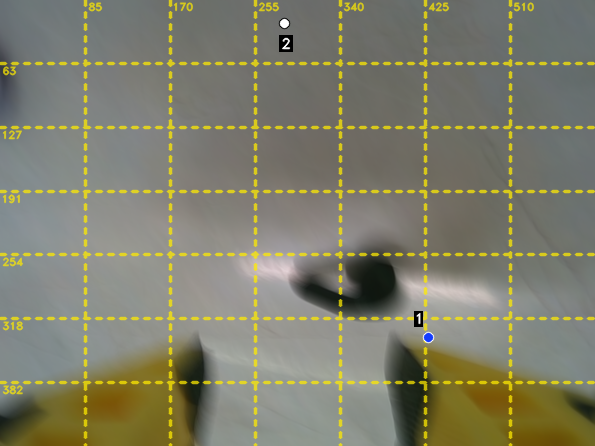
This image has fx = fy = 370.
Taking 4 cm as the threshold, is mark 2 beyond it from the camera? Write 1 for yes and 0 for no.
1
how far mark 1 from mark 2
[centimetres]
10 cm
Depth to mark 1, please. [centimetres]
12 cm
